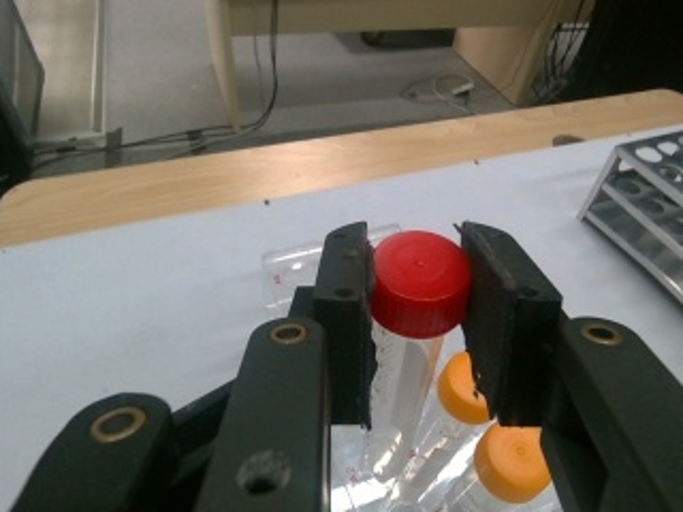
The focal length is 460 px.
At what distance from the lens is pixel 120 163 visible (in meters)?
1.490

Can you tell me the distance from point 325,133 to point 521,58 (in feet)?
2.784

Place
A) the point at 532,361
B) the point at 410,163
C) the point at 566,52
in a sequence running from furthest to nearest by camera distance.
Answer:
1. the point at 566,52
2. the point at 410,163
3. the point at 532,361

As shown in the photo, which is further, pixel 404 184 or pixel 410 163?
pixel 410 163

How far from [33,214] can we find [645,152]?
475 mm

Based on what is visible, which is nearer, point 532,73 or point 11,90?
point 11,90

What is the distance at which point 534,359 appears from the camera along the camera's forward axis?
0.079 metres

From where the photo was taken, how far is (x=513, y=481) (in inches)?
4.81

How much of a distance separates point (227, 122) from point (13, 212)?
4.601ft

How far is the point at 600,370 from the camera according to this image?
2.42 inches

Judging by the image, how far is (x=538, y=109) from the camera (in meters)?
0.548

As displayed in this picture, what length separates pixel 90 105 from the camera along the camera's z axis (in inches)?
67.38

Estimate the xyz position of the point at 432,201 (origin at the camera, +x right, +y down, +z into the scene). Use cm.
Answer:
(7.7, -4.6, 38.7)

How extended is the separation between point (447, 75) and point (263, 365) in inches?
86.45

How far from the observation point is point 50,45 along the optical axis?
200.8 cm

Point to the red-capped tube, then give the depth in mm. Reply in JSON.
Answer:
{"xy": [417, 289], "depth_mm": 96}

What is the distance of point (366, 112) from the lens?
1.784 m

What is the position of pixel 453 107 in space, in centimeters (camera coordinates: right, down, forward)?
(45.4, -59.9, 184.6)
